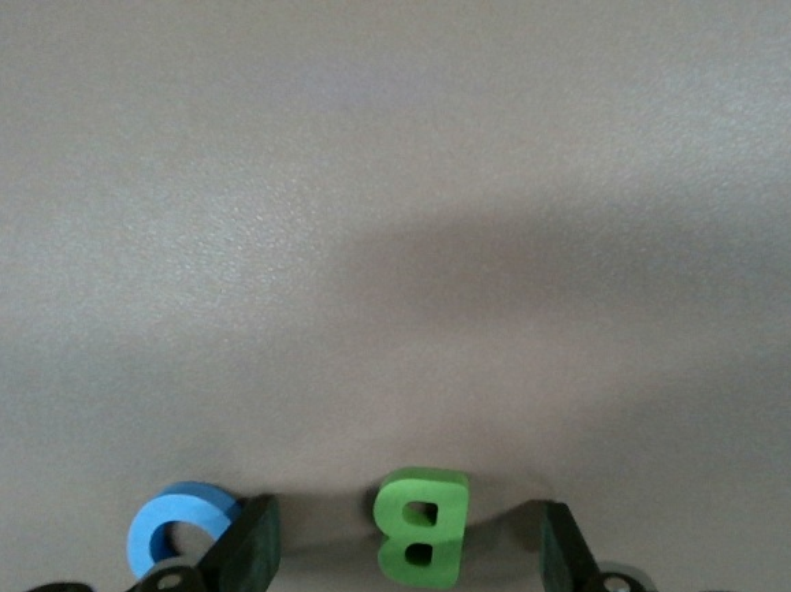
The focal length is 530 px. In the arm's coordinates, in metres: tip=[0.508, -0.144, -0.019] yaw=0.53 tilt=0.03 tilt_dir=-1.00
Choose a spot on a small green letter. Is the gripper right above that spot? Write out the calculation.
Small green letter: pixel (420, 505)
Going straight down, the gripper lands at: (409, 534)
Gap right in the image ~ 0.005 m
Gap up in the image ~ 0.018 m
Image right, in the arm's axes = (cos(yaw), sin(yaw)) = (cos(0.53), sin(0.53)) = (0.863, 0.506)
Image up, in the arm's axes = (-sin(yaw), cos(yaw)) = (-0.506, 0.863)
Move = gap right * image right + gap up * image up = 0.005 * (0.863, 0.506) + 0.018 * (-0.506, 0.863) = (-0.005, 0.018) m
Goal = tip + move = (0.508, -0.144) + (-0.005, 0.018) = (0.503, -0.126) m
Length of the move = sqrt((-0.005)**2 + 0.018**2) = 0.019 m
Lined up (within 0.02 m)? 0.019 < 0.02, so yes
